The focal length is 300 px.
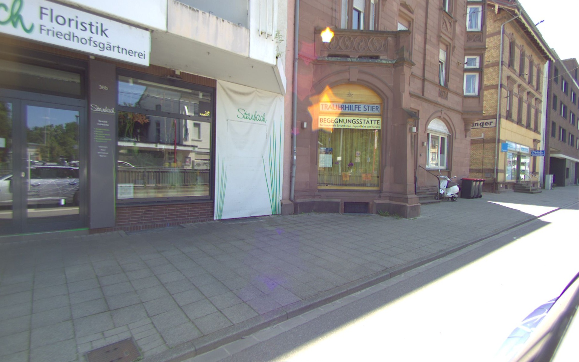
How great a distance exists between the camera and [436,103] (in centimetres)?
1427

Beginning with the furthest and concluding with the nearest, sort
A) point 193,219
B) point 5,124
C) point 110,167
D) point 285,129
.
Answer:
point 5,124 > point 285,129 > point 193,219 > point 110,167

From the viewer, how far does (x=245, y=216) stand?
772 cm

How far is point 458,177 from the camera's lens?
16420 mm

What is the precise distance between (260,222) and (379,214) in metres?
3.95

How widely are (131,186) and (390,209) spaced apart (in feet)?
23.5

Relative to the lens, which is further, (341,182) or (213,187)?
(341,182)

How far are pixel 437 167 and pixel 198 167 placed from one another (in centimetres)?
1260

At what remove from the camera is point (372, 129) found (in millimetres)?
10061

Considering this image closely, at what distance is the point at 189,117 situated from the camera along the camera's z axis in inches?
267

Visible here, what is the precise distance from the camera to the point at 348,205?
30.9ft

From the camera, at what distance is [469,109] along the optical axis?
1638cm

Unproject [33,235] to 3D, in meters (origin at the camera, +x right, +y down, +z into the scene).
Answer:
(-4.23, 0.93, 5.02)

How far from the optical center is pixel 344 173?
980 centimetres

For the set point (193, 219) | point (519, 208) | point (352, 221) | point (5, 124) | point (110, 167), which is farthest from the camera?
point (519, 208)

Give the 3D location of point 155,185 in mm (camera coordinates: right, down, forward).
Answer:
(-2911, 172, 6715)

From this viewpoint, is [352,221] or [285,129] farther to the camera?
[285,129]

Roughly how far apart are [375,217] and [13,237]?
7919 millimetres

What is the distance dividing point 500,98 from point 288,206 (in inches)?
818

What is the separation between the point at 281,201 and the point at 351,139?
11.0 feet

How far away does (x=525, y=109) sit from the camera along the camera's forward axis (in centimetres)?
2494

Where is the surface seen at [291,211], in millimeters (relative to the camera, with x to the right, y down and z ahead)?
(169, 932, 8502)
